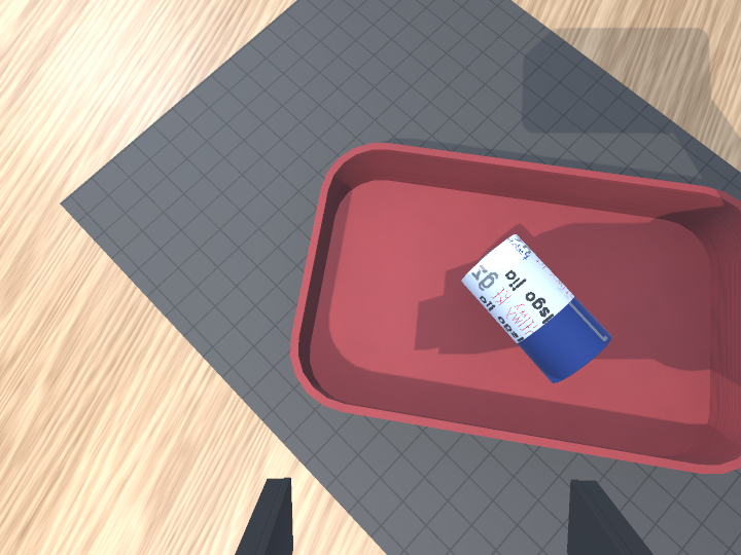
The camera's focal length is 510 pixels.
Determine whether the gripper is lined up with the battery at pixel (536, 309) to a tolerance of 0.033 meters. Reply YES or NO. NO
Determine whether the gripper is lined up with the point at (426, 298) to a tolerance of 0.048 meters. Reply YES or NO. YES
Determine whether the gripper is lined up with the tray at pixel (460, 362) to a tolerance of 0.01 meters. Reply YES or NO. NO
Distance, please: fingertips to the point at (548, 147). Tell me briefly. Something like 0.216 meters.
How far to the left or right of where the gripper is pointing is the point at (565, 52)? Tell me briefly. Looks like 0.091 meters right.
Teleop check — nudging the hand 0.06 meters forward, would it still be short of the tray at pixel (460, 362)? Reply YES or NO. YES
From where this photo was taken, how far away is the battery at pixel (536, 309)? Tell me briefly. Maybe 0.215 meters.
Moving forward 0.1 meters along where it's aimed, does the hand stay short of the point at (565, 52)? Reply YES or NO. YES
